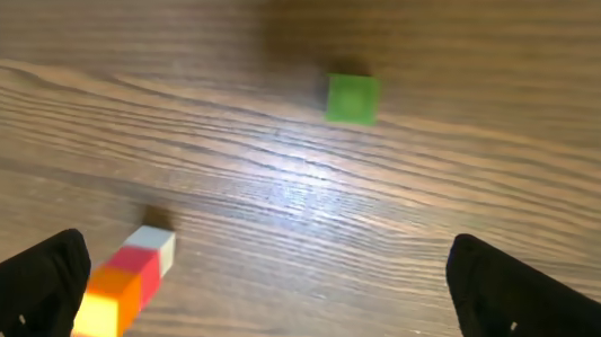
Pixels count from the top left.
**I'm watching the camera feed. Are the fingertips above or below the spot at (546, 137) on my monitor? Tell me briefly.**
In the picture, the fingertips are below the spot at (546, 137).

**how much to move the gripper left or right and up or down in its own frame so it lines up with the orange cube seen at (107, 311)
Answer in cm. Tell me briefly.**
Shift 8.3 cm to the left and 9.6 cm down.

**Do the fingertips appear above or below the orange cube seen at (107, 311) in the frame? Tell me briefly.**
In the frame, the fingertips are above the orange cube seen at (107, 311).

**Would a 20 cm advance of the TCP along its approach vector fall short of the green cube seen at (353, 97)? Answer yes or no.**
No

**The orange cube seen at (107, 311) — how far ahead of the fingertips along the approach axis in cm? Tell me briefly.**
5.1 cm forward.

